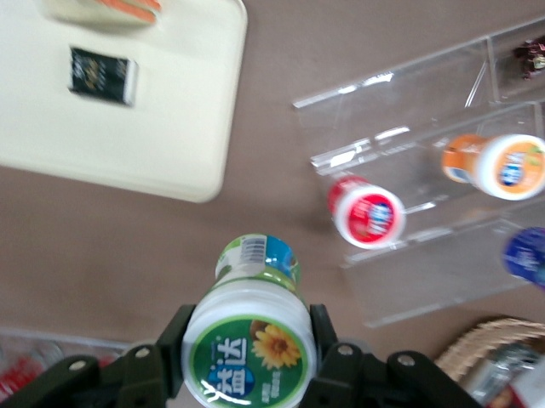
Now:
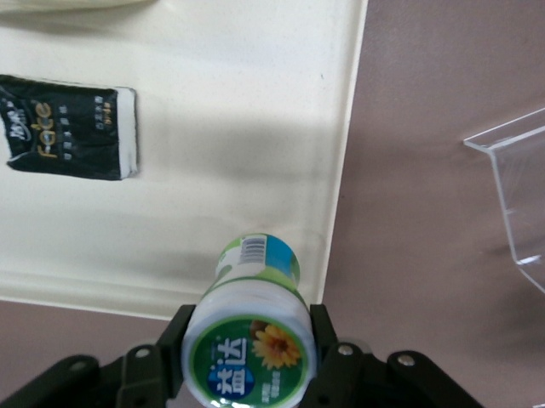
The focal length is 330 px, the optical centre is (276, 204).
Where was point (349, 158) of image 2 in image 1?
[239, 108]
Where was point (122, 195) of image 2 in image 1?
[122, 117]
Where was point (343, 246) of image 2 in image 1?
[235, 155]
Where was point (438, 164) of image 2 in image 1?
[281, 114]
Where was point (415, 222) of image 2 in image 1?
[272, 144]
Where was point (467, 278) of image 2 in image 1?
[299, 179]
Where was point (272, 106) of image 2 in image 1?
[202, 78]
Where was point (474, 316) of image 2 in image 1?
[305, 203]
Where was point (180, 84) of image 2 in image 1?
[159, 63]
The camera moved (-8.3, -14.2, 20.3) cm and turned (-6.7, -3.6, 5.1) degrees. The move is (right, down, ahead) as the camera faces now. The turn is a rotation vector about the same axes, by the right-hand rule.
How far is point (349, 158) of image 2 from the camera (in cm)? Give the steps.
Same point in image 1: (239, 108)
Lens distortion: small
Without the rotation = (239, 108) rotated by (6.7, 3.6, -5.1) degrees = (248, 68)
Parallax in x = 248 − 349 = -101 px
Pixels from centre = 248 − 276 = -28 px
Depth = (focal length × move right − pixels from centre × move ahead) ÷ parallax = (330 × (-8.3) − (-28) × 20.3) ÷ (-101) = (-2739 − (-568.4)) ÷ (-101) = -2170.6 ÷ (-101) = 21.5 cm
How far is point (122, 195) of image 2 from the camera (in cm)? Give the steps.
Same point in image 1: (122, 117)
Lens distortion: small
Without the rotation = (122, 117) rotated by (6.7, 3.6, -5.1) degrees = (133, 91)
Parallax in y = 91 − 195 = -104 px
Pixels from centre = 91 − 204 = -113 px
Depth = (focal length × move down − pixels from centre × move ahead) ÷ parallax = (330 × (-14.2) − (-113) × 20.3) ÷ (-104) = (-4686 − (-2293.9)) ÷ (-104) = -2392.1 ÷ (-104) = 23.0 cm
